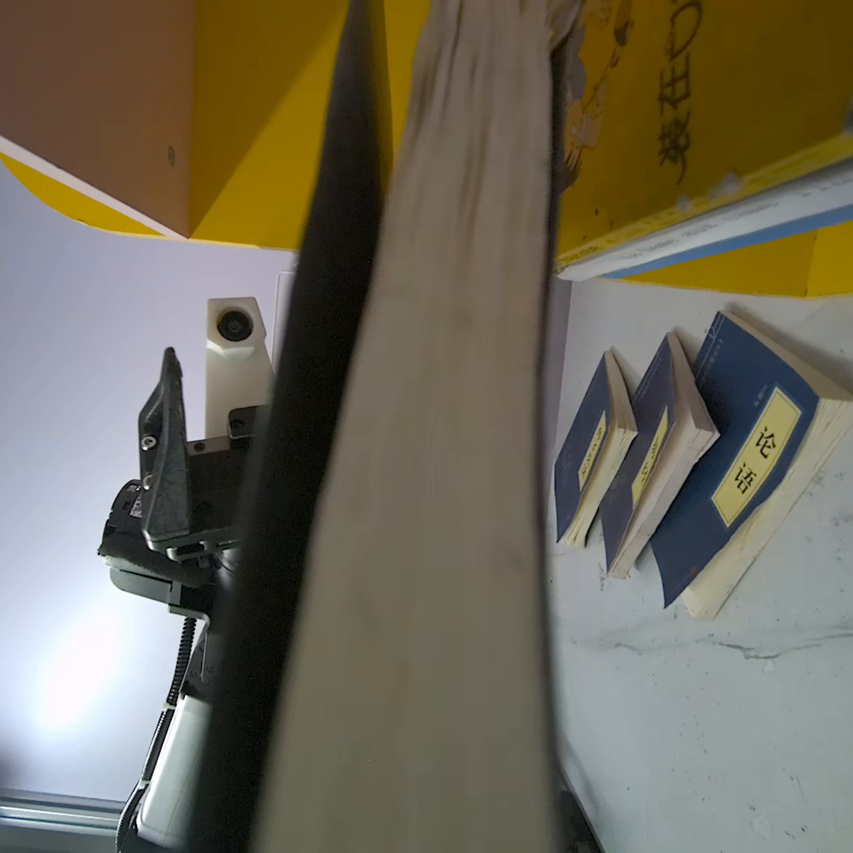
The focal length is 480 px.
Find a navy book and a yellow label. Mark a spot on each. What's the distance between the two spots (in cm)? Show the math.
Navy book: at (758, 395), depth ≈ 32.8 cm
Yellow label: at (768, 436), depth ≈ 31.4 cm
Gap in the image plane ≈ 2.6 cm
Depth gap = 32.8 - 31.4 = 1.4 cm
Straight-line distance = √(gap in the image plane² + depth gap²) = √(2.6² + 1.4²) = 3.0 cm
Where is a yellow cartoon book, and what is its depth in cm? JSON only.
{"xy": [721, 96], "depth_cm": 12.2}
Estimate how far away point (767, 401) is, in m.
0.318
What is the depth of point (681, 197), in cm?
13.9
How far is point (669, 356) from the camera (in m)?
0.426
